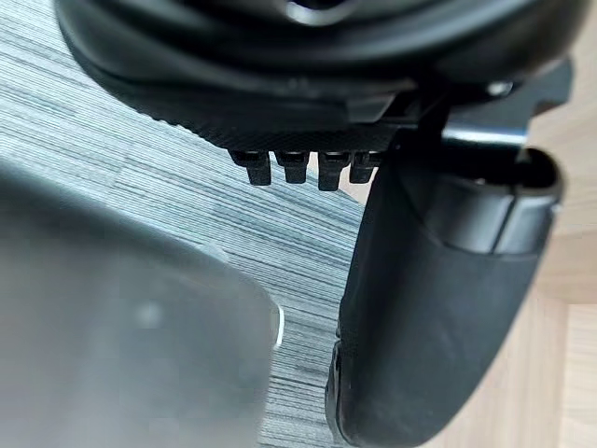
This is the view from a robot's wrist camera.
- How far away from the viewer does the spot at [323, 28] sit?
A) 3.8 cm
B) 1.5 cm
C) 2.4 cm
D) 0.9 cm
- A) 3.8 cm
- Give me the depth of the spot at [76, 375].
A) 2.0 cm
B) 1.0 cm
C) 7.8 cm
D) 4.0 cm
- C) 7.8 cm
- How far into the scene is the spot at [444, 412], counting from the camera?
A) 6.1 cm
B) 3.3 cm
- A) 6.1 cm
- Compute the depth of the spot at [342, 358] in camera coordinates.
A) 4.3 cm
B) 6.9 cm
- B) 6.9 cm
